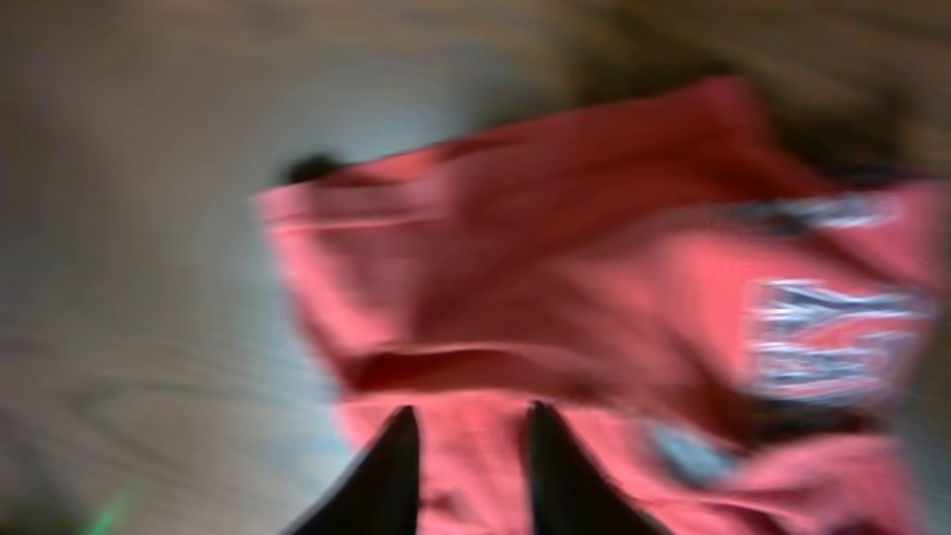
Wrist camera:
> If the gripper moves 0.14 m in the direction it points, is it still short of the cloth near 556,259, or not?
no
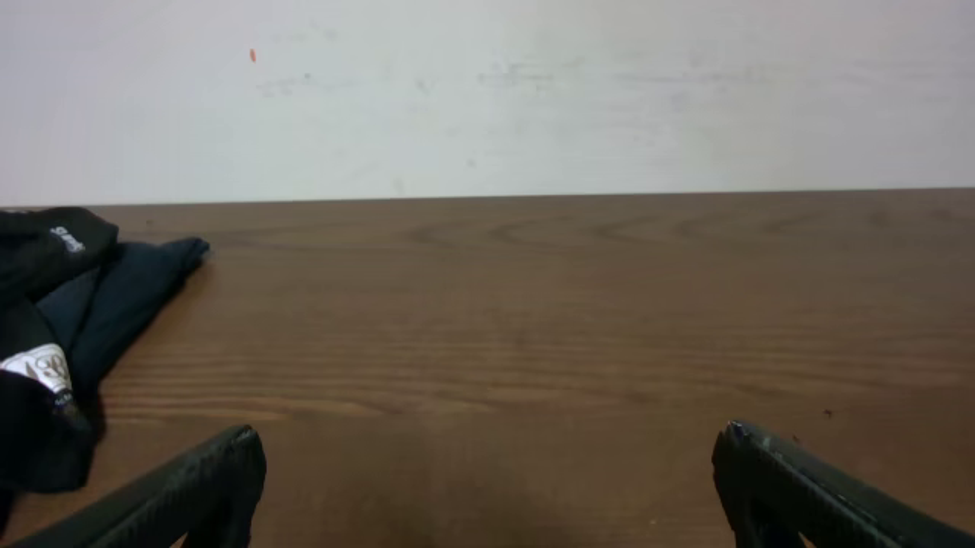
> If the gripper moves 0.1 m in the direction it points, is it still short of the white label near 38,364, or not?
yes
